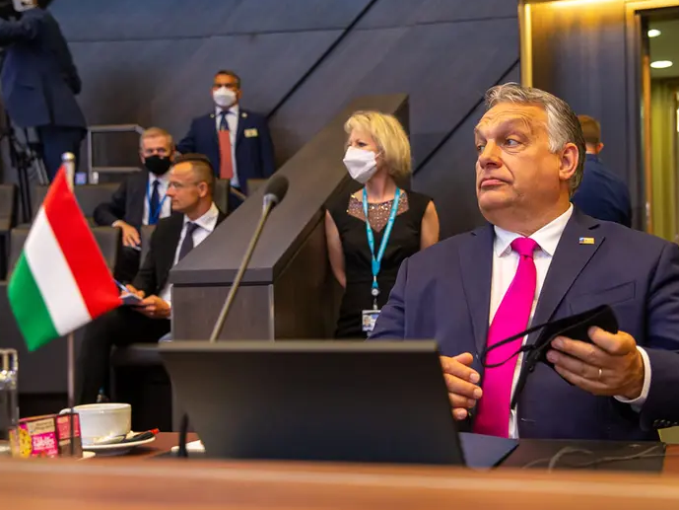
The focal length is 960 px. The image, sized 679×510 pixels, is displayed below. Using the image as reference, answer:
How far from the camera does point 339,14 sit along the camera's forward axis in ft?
24.0

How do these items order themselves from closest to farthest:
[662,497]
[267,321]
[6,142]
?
1. [662,497]
2. [267,321]
3. [6,142]

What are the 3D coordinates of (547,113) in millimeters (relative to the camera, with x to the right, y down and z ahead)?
(440, -298, 2019)

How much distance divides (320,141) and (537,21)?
9.43 ft

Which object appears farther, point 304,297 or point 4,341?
point 4,341

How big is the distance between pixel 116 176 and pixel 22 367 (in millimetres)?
3293

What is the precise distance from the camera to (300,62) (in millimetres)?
7419

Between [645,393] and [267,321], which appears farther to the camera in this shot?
[267,321]

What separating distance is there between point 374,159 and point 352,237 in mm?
388

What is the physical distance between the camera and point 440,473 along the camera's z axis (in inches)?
24.8

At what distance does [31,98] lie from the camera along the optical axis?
6302 mm

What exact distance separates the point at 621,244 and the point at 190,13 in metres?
6.36

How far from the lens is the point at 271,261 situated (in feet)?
10.5

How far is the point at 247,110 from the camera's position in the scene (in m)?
6.49

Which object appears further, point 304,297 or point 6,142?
point 6,142

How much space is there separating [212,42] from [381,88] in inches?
58.6

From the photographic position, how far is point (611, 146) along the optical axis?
21.1ft

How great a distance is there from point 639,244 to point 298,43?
588cm

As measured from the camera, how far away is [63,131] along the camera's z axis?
6575mm

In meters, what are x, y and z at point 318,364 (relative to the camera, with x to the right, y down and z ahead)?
(-0.02, 0.12, 1.02)

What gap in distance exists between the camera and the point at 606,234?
75.0 inches

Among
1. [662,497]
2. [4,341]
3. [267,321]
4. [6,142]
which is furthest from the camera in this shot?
[6,142]

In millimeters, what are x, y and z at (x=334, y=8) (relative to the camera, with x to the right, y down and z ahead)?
(-38, -1894, 7345)
